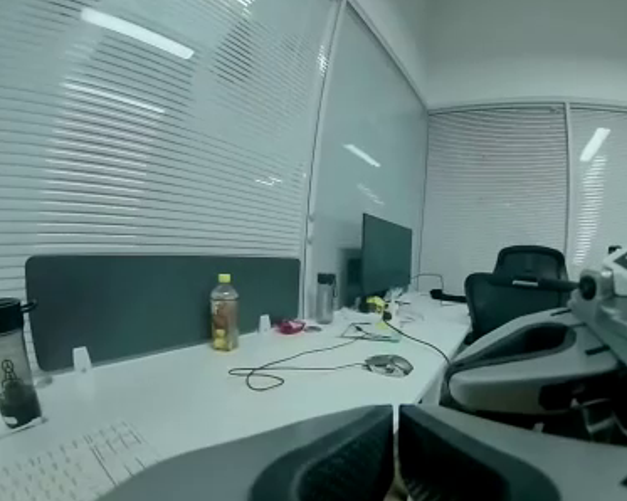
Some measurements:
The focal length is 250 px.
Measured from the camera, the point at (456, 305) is 1.42 m away.
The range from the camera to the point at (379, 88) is 1.40 m.
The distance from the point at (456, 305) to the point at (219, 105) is 1.59 m.
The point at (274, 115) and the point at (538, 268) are 1.20 m apart.
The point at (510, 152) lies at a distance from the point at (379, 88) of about 1.14 m.
